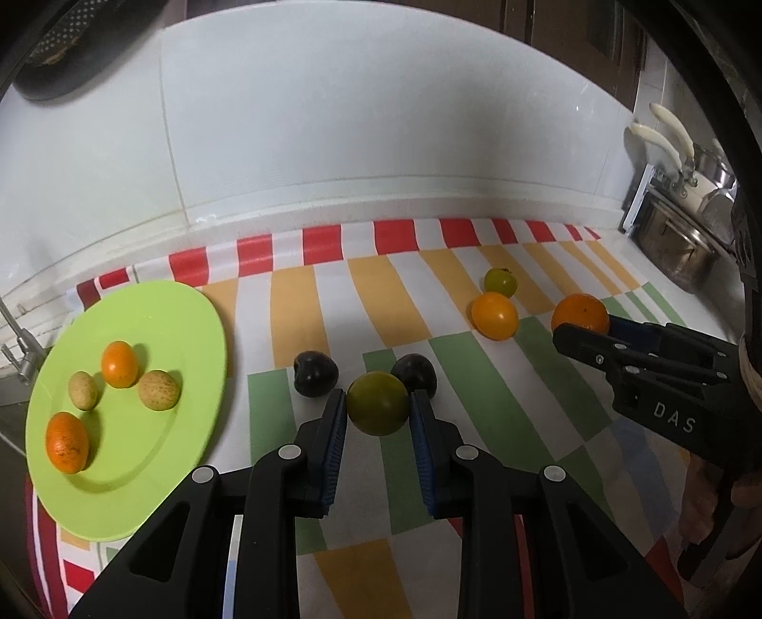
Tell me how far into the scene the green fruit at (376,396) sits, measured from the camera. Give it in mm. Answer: It's 113 millimeters away.
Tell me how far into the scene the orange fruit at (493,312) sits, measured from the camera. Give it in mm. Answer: It's 195 millimeters away.
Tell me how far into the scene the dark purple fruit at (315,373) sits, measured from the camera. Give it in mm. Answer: It's 159 millimeters away.
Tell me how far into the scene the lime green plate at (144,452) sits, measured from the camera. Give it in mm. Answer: It's 123 millimeters away.
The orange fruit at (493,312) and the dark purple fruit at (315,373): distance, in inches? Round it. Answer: Approximately 5 inches.
